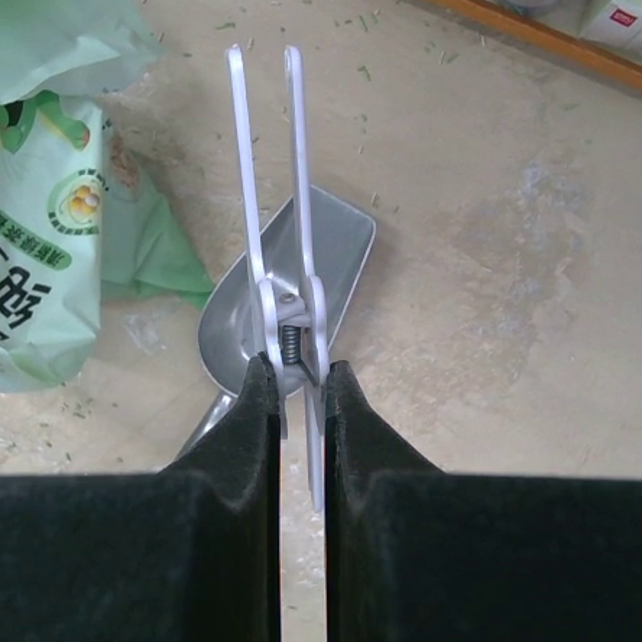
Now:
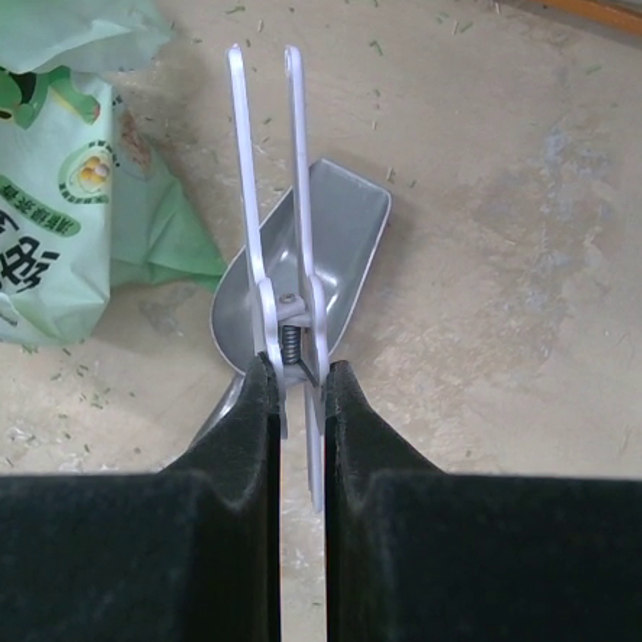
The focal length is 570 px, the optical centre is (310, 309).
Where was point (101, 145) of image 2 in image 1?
[92, 173]
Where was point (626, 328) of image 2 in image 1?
[590, 354]
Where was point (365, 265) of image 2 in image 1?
[350, 286]
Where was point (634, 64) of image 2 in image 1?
[608, 103]
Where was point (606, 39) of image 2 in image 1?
[584, 78]
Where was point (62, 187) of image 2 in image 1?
[52, 216]
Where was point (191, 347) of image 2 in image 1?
[175, 361]
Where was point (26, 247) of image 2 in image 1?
[17, 278]
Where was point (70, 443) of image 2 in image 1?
[51, 451]
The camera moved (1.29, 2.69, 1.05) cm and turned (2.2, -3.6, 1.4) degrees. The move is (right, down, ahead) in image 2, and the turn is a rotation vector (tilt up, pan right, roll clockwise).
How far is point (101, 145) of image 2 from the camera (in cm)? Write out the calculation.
Match in image 1: (92, 173)
Lens distortion: small
Without the rotation = (92, 173) rotated by (-2.2, 3.6, -1.4) degrees = (131, 203)
Parallax in y = 203 − 145 = 58 px
Pixels from centre = 203 − 309 = -106 px
Depth = (focal length × move down − pixels from centre × move ahead) ÷ parallax = (570 × 2.69 − (-106) × 1.05) ÷ 58 = (1533.3 − (-111.3)) ÷ 58 = 1644.6 ÷ 58 = 28.4 cm
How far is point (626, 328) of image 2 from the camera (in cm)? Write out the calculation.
Match in image 1: (590, 354)
Lens distortion: small
Without the rotation = (590, 354) rotated by (-2.2, 3.6, -1.4) degrees = (638, 370)
Parallax in y = 370 − 328 = 42 px
Pixels from centre = 370 − 309 = 61 px
Depth = (focal length × move down − pixels from centre × move ahead) ÷ parallax = (570 × 2.69 − 61 × 1.05) ÷ 42 = (1533.3 − 64.05) ÷ 42 = 1469.25 ÷ 42 = 35.0 cm
